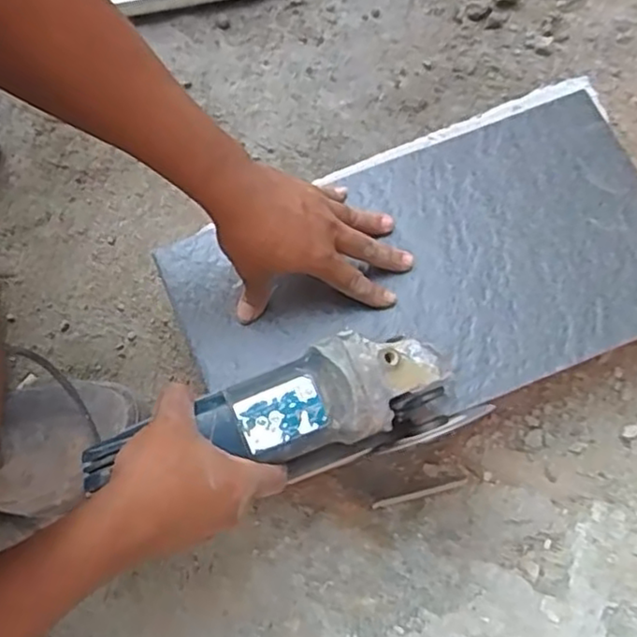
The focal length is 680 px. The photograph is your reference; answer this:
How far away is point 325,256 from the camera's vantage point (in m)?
0.50

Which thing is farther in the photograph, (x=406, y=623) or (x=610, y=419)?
(x=610, y=419)

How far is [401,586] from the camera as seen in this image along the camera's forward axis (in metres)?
0.55

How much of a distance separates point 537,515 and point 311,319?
0.815 feet

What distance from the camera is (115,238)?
65.8cm

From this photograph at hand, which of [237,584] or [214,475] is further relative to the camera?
[237,584]

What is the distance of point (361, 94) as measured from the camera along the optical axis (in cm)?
75.2

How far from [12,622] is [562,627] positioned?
0.41 meters

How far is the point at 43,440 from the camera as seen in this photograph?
530 mm

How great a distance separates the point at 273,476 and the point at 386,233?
0.743 feet

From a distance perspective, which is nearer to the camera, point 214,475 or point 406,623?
point 214,475

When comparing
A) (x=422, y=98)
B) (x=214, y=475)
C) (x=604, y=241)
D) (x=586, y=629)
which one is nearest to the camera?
(x=214, y=475)

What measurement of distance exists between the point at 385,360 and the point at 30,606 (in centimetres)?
26.3

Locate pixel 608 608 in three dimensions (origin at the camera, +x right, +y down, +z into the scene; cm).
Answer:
(22.1, 22.3, 52.7)

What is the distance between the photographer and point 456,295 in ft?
1.83

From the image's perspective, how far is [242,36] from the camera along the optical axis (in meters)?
0.78

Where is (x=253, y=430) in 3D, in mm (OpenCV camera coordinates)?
(-43, 75, 444)

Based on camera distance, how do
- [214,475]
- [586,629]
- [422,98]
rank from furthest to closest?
[422,98], [586,629], [214,475]

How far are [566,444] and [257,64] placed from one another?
50.6cm

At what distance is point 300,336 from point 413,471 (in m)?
0.16

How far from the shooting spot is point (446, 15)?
79.5 cm

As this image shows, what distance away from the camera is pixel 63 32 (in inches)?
13.27

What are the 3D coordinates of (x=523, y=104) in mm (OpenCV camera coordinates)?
(177, -186, 631)
